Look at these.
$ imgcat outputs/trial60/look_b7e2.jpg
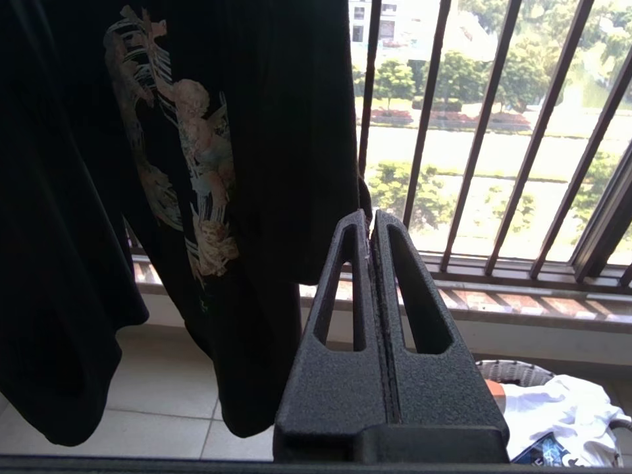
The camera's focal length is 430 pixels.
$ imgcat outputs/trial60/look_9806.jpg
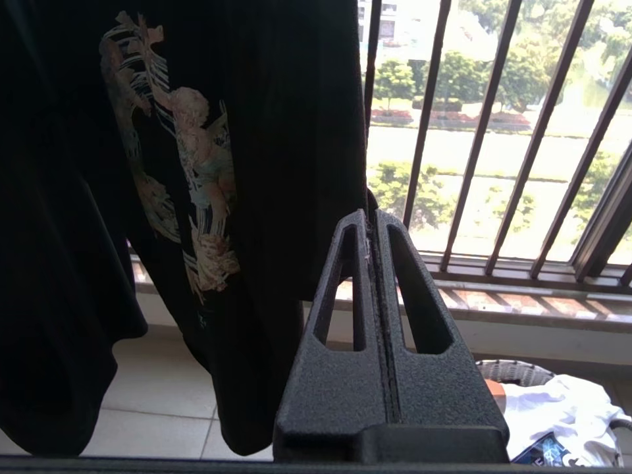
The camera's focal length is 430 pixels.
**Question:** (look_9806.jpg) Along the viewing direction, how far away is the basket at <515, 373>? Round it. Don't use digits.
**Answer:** Ninety-three centimetres.

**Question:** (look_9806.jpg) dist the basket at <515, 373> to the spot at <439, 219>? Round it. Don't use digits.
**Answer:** Forty-six centimetres.

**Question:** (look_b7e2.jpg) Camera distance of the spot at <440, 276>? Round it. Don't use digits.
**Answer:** One hundred twenty-five centimetres.

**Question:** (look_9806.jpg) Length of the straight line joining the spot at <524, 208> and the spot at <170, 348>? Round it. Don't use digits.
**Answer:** One hundred fourteen centimetres.

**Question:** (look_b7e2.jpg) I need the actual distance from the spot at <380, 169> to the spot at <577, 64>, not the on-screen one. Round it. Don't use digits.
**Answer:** Fifty centimetres.

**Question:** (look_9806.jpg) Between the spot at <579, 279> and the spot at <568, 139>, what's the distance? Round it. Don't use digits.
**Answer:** Forty-five centimetres.

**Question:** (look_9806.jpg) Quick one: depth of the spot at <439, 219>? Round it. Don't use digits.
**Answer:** One hundred twenty-one centimetres.

